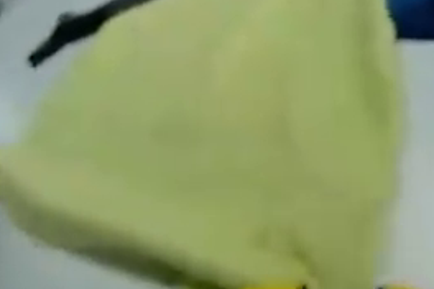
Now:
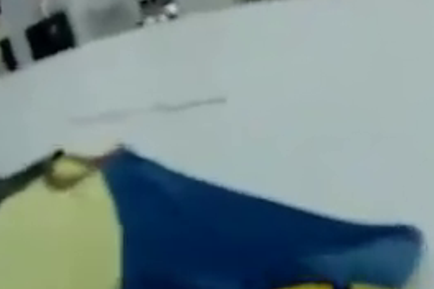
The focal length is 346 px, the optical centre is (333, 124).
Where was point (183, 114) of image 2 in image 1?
out of view
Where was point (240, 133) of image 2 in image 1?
out of view
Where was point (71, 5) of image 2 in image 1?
out of view
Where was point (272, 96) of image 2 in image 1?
out of view
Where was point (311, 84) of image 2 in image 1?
out of view
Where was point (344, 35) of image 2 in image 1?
out of view
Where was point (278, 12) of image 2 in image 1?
out of view
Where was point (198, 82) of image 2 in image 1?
out of view
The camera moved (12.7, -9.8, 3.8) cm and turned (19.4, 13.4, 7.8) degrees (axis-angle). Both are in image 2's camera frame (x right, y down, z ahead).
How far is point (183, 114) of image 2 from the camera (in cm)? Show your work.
Match in image 1: out of view, so can't triangulate
Depth ≈ 40.5 cm
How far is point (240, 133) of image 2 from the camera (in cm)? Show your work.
Match in image 1: out of view, so can't triangulate
Depth ≈ 34.9 cm
